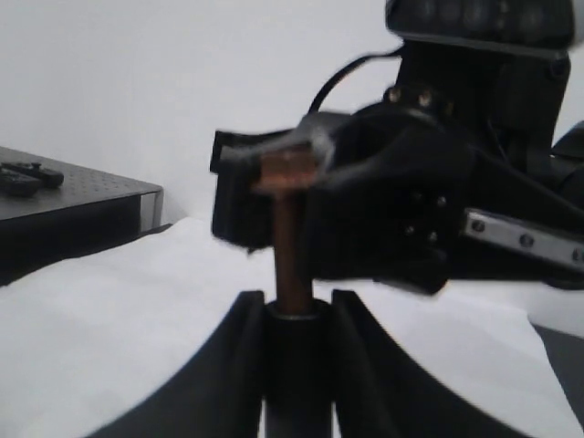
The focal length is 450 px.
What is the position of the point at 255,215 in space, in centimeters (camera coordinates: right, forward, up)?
(-0.9, 11.0, -0.4)

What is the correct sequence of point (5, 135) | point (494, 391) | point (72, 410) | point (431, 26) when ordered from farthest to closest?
point (5, 135), point (494, 391), point (72, 410), point (431, 26)

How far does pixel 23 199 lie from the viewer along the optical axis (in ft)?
2.065

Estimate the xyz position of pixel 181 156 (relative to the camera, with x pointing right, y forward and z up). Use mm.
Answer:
(-206, 835, 80)

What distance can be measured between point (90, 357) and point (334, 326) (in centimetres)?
36.6

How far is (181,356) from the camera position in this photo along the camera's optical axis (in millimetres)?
421

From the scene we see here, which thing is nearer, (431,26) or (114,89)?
(431,26)

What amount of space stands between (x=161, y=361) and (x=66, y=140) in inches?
25.84

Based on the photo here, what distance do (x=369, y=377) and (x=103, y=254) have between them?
0.621 m

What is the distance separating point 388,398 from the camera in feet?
0.227

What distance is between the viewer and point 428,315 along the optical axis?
610 millimetres

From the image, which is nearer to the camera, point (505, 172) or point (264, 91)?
point (505, 172)

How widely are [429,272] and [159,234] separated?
0.665 meters

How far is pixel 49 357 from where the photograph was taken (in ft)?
1.274

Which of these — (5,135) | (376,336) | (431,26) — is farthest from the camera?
(5,135)

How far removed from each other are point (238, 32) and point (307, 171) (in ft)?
2.360

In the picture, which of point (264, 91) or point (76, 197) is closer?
point (76, 197)

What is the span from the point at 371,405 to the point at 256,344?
0.032 meters

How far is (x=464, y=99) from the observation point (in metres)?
0.184

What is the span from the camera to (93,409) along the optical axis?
33.7 cm

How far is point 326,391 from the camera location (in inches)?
4.03

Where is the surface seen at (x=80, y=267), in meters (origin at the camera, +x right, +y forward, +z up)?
(-0.267, 0.574, -0.086)

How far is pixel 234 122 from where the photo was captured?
2.598 ft
